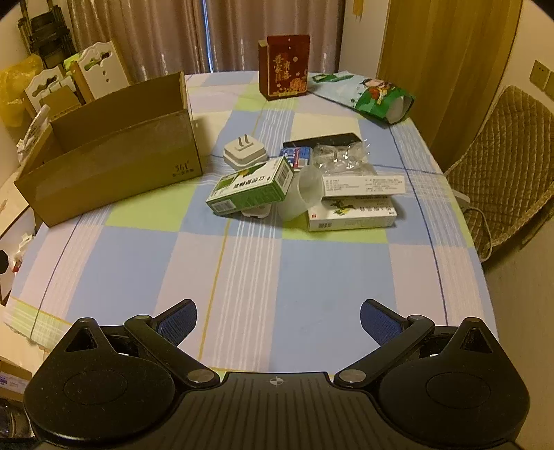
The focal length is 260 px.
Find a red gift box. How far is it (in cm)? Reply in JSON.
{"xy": [284, 70], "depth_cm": 51.7}
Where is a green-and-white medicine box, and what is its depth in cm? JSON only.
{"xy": [252, 188], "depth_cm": 30.8}
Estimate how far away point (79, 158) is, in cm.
29.4
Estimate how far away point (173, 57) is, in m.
1.316
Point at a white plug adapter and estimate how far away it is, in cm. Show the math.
Position in the image: (244, 152)
Edges: (224, 161), (263, 144)
Size in the image = sqrt((263 - 224)**2 + (161 - 144)**2) = 43 px
True size ~ 7.4 cm
Depth = focal length * true size / size in the image = 260 * 7.4 / 43 = 44.7 cm
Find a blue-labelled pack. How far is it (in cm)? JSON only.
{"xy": [296, 155], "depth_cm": 38.4}
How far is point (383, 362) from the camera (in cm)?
6.1
